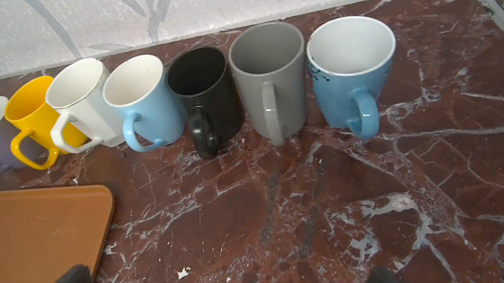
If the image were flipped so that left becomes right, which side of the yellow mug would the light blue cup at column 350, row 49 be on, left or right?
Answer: left
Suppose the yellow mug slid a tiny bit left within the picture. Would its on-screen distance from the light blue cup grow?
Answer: yes
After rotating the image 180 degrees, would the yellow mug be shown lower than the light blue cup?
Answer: no
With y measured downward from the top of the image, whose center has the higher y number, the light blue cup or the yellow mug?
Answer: the yellow mug
